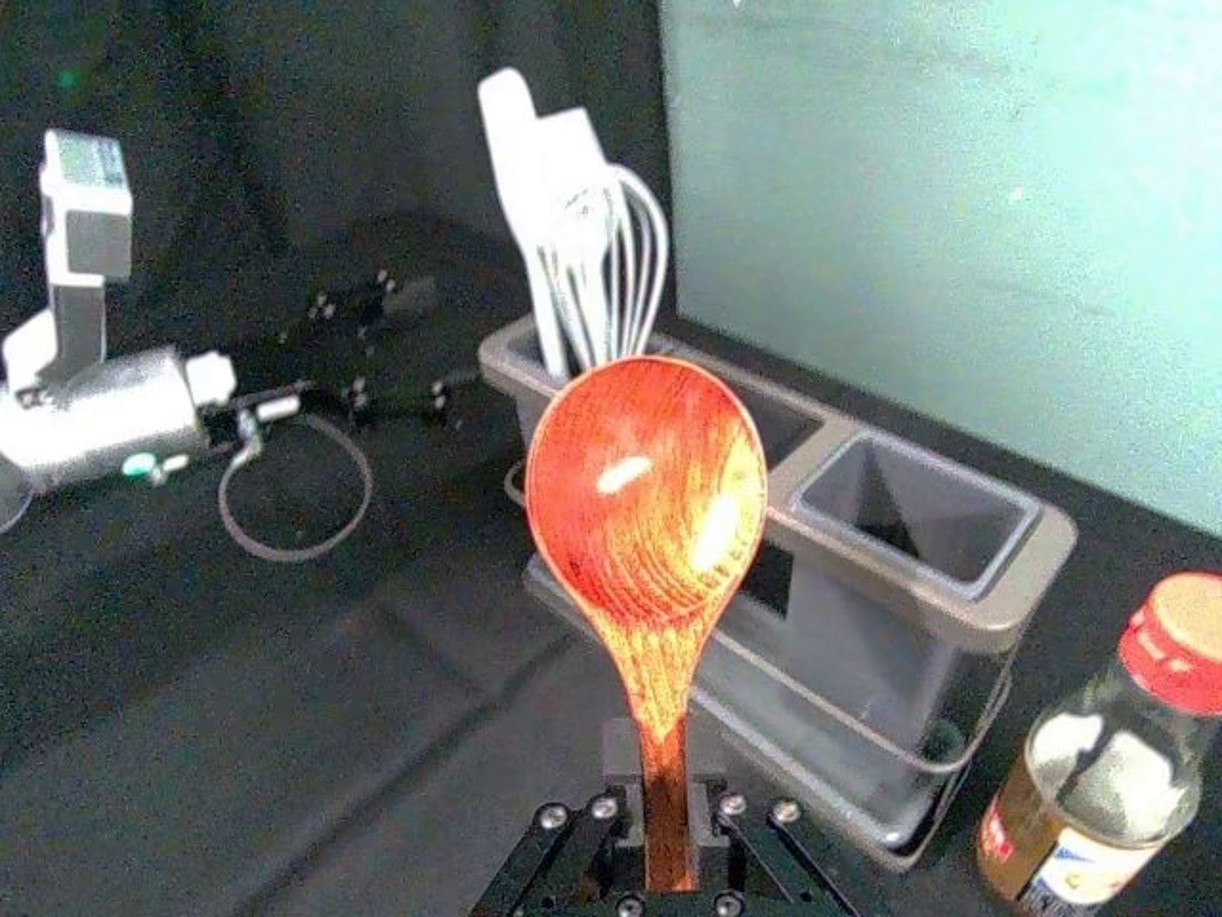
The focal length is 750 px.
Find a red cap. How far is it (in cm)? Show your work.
Location: (1173, 639)
Endpoints: (1170, 577), (1170, 703)
Apparent span = 703 - 577 = 126 px
Actual span ≈ 3.3 cm
Distance from the camera = focal length × actual span / apparent span = 750 × 3.3 / 126 = 19.6 cm
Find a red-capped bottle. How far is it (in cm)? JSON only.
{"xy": [1100, 788], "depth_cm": 22.8}
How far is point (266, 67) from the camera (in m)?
0.711
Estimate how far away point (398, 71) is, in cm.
77.9
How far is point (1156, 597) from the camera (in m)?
0.199
